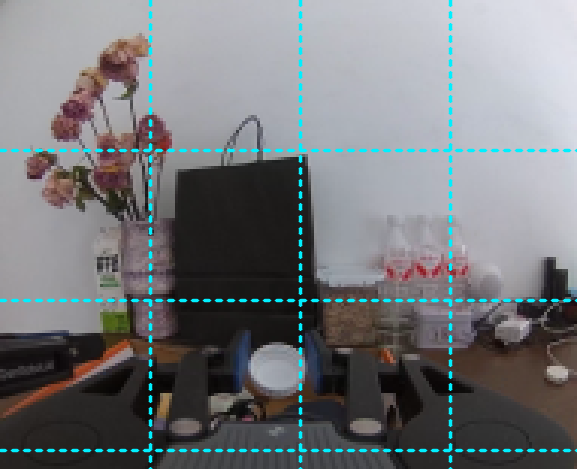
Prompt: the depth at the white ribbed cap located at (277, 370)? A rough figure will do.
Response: It's 116 mm away.

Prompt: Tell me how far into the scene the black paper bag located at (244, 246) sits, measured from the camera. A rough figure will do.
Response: About 529 mm from the camera.

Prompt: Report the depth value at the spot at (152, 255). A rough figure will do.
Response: It's about 550 mm away.

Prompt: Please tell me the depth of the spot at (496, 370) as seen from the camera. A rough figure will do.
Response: 344 mm from the camera.

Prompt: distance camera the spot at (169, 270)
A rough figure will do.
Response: Close to 569 mm.

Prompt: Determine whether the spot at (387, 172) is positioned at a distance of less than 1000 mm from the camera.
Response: yes

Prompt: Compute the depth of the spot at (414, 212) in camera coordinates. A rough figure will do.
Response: That's 595 mm.

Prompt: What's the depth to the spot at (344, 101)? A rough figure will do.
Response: It's roughly 610 mm from the lens.

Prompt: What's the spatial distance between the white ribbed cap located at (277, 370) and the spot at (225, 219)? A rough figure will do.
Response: roughly 441 mm

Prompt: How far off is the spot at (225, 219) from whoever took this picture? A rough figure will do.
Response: Its depth is about 537 mm.

